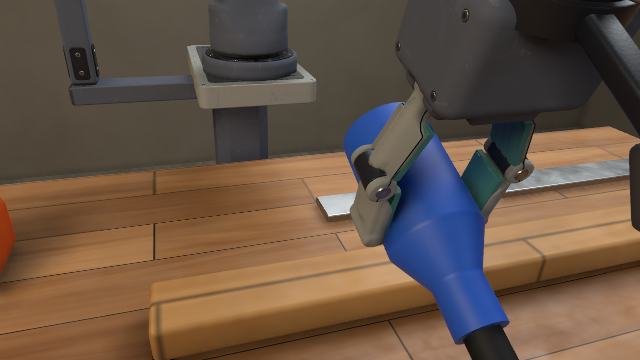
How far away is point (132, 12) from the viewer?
221.5 centimetres

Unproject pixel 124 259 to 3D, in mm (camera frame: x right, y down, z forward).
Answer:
(-226, 92, 526)

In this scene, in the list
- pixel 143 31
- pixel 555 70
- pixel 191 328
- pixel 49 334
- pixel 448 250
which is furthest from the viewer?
pixel 143 31

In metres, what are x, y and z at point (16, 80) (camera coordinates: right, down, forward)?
(-1.462, -0.479, 2.194)

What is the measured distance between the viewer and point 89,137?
2.415 m

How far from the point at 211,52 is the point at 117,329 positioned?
0.374m

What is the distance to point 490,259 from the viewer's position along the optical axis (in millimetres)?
488

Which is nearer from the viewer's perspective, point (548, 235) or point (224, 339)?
point (224, 339)

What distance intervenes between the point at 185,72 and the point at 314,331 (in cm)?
221.9

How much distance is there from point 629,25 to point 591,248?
1.418ft

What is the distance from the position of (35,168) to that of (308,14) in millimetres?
1666

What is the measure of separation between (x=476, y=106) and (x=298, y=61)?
250.1 cm

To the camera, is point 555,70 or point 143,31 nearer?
point 555,70

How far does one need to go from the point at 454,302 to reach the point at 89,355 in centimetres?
34.0

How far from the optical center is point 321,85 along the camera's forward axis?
2684 millimetres

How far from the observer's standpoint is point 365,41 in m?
2.645

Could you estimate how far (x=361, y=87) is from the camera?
2769 mm

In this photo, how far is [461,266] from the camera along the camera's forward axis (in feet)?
0.735

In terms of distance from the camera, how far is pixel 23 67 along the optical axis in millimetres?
2179

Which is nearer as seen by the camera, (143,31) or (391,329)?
(391,329)

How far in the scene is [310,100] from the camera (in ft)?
2.017

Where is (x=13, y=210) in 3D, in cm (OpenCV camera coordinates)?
(-41.0, 4.1, 61.0)

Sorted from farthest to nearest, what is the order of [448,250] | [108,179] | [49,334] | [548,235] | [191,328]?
1. [108,179]
2. [548,235]
3. [49,334]
4. [191,328]
5. [448,250]
